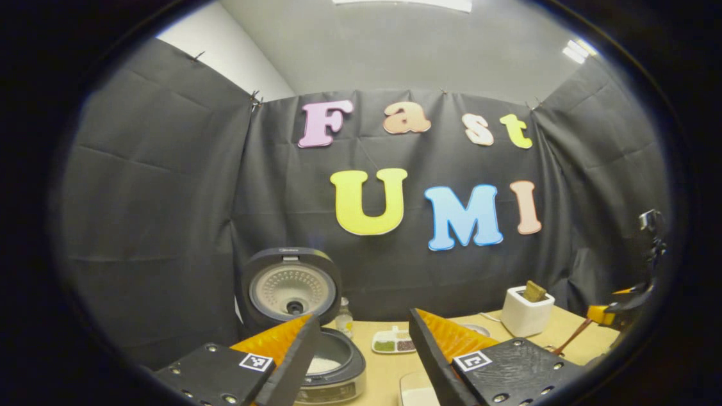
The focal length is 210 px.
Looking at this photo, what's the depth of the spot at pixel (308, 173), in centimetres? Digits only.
100.1
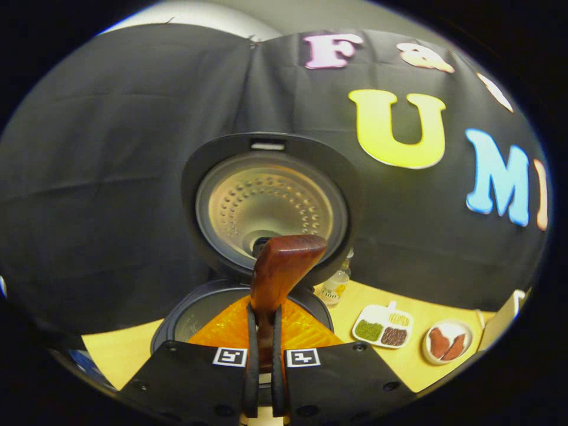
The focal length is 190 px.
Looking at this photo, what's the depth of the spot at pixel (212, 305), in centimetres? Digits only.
24.1
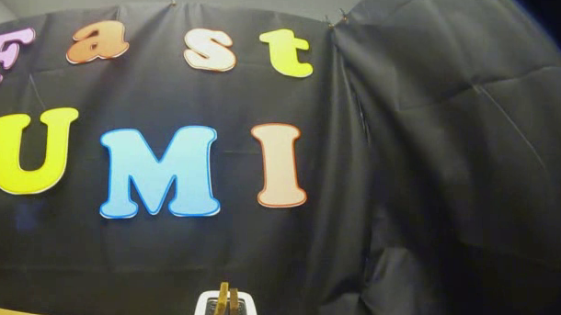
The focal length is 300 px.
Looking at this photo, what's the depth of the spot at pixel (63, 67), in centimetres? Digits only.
79.5
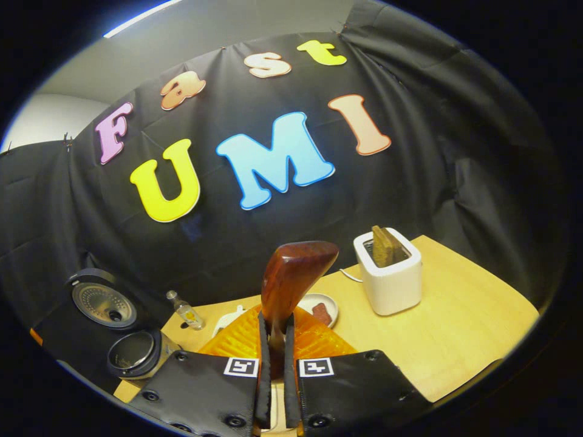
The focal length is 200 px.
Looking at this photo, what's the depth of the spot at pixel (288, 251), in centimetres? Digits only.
8.8
